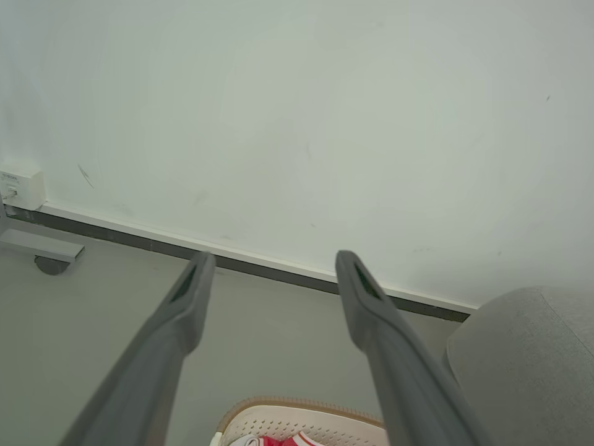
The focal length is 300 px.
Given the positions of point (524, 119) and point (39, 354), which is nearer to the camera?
point (39, 354)

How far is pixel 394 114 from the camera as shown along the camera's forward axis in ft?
2.029

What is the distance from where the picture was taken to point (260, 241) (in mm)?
768

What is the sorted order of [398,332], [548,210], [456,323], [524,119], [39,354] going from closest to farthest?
[398,332] < [39,354] < [524,119] < [548,210] < [456,323]

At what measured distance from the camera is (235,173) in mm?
668

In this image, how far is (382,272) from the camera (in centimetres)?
83.4

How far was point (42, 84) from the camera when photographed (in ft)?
1.799

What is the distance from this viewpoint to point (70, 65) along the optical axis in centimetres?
53.6

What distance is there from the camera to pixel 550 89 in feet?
1.982

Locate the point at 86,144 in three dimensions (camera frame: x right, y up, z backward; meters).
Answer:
(-0.459, 0.174, -0.616)

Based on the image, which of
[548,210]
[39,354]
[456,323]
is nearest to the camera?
[39,354]

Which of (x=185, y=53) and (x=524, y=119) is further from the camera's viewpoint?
(x=524, y=119)

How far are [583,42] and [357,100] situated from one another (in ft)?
1.335

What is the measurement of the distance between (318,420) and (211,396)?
0.694 ft

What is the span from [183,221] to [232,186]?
162 mm

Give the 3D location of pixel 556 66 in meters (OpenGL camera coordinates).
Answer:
(0.475, 0.287, -0.584)

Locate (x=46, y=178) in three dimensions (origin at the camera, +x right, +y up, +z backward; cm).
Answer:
(-59.1, 10.7, -64.9)

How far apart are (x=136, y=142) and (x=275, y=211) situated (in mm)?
342

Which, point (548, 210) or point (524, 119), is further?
point (548, 210)

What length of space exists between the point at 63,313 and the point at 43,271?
0.129 m

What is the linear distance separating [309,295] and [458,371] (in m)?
0.376

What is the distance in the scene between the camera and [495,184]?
0.705m

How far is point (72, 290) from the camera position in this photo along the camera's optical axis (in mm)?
596
